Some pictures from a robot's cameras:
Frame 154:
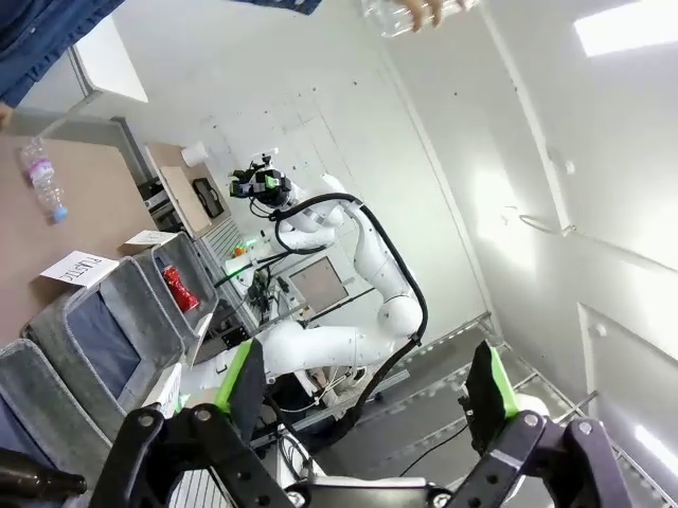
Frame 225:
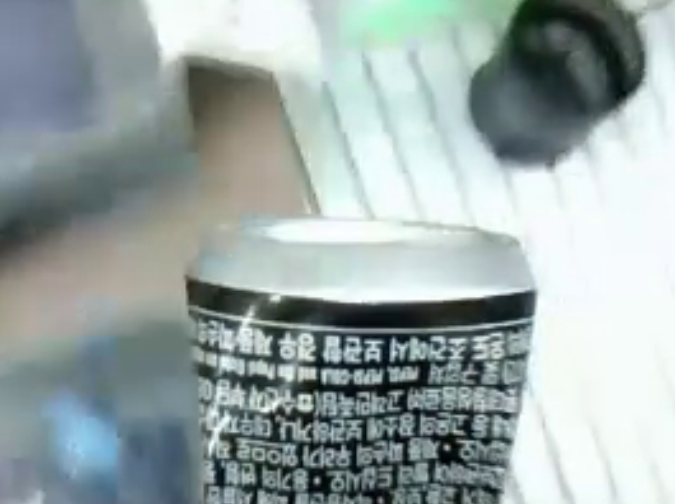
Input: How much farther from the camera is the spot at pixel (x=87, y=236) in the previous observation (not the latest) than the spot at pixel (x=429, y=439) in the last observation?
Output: 0.53 m
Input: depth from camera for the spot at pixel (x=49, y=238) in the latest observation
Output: 0.41 m
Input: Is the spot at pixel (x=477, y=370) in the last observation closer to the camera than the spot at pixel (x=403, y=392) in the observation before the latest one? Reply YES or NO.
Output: YES
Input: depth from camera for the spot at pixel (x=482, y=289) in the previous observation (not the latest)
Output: 3.39 m
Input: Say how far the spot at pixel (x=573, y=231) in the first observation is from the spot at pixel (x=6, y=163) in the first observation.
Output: 2.32 m
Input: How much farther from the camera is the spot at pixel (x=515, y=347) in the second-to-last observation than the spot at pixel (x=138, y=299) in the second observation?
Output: 2.84 m
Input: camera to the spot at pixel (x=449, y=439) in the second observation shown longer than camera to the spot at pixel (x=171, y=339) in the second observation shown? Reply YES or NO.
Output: NO
